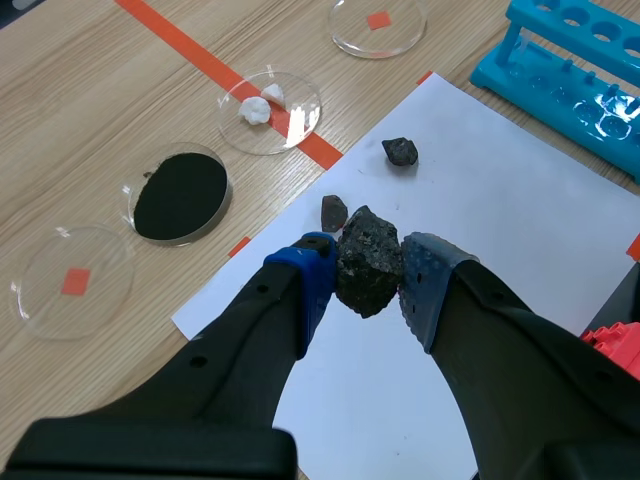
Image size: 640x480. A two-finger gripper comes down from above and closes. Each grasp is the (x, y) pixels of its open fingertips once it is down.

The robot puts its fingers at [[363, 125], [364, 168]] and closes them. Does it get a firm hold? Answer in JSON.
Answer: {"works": false, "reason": "misses"}

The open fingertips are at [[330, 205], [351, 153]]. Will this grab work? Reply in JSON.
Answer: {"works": false, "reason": "misses"}

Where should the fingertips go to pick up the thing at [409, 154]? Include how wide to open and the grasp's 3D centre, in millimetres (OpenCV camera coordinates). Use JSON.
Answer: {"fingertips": [[393, 132], [407, 183]], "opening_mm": 48, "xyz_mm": [59, -69, 302]}

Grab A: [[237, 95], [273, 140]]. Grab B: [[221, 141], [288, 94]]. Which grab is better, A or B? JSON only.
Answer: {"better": "A", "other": "blocked"}

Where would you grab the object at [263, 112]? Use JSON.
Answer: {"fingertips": [[229, 96], [288, 136]]}

